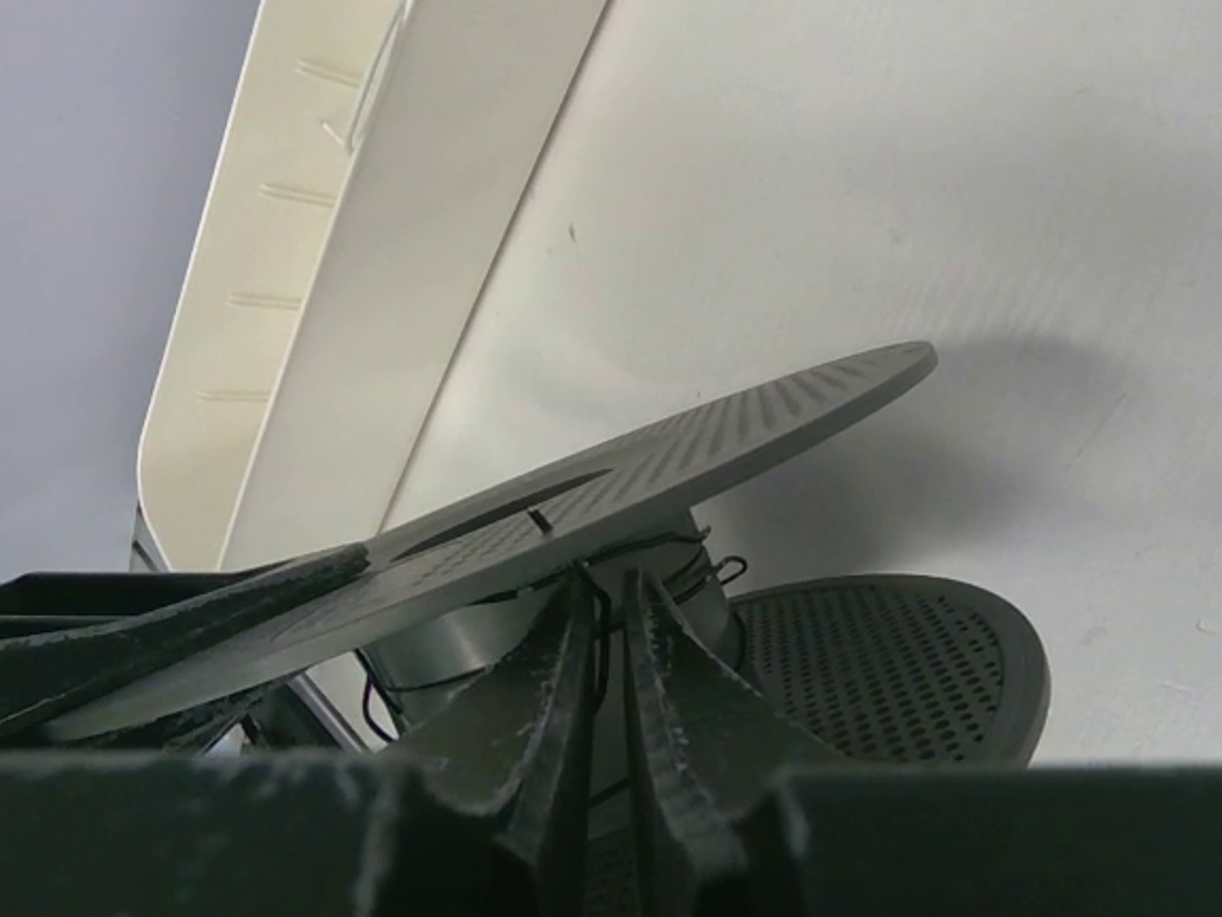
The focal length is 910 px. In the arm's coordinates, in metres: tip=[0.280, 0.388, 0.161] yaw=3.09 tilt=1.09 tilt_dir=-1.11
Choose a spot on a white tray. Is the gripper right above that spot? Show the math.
White tray: pixel (353, 236)
Where the gripper would land: (598, 575)
Offset right in the image ~ -0.188 m
Offset up in the image ~ 0.101 m
Image right, in the arm's axes = (cos(yaw), sin(yaw)) = (cos(3.09), sin(3.09)) = (-0.999, 0.052)
Image up, in the arm's axes = (-sin(yaw), cos(yaw)) = (-0.052, -0.999)
Move = offset right * image right + offset up * image up = -0.188 * (-0.999, 0.052) + 0.101 * (-0.052, -0.999) = (0.183, -0.111) m
New position = tip + move = (0.280, 0.388) + (0.183, -0.111) = (0.463, 0.277) m
Length of the move = sqrt(0.183**2 + (-0.111)**2) = 0.214 m
Lined up (within 0.02 m)? 0.214 >= 0.02, so no
